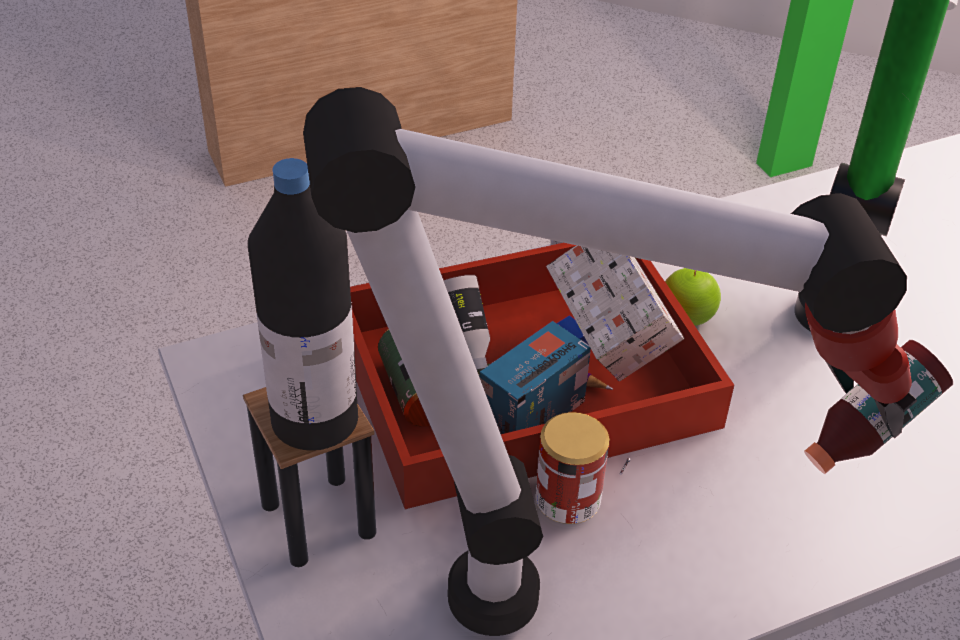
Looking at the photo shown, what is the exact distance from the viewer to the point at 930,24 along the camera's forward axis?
1320mm

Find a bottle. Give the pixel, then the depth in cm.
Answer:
(862, 417), 119.9 cm

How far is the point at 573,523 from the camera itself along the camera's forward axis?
139.9 centimetres

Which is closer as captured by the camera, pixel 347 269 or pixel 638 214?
pixel 638 214

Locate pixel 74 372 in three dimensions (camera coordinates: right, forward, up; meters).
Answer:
(-0.863, 2.682, -0.112)

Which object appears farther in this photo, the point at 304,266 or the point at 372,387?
the point at 372,387

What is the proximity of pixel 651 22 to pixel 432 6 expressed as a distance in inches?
38.70

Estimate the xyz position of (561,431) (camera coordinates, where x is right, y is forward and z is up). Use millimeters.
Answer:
(88, 1357, -120)

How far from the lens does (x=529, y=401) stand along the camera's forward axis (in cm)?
142.9

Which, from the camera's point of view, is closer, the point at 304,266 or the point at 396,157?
the point at 396,157

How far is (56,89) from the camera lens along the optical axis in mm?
3466

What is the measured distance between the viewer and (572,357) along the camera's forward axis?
1.46m

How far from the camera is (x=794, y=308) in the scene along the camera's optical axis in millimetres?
1666

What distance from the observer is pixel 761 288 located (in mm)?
1701

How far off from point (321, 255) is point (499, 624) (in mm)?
439

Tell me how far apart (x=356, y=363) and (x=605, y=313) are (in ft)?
1.01

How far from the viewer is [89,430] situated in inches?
100.94

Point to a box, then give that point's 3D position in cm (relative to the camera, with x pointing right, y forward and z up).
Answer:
(614,308), at (15.7, 147.2, 1.3)

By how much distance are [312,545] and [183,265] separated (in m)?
1.69
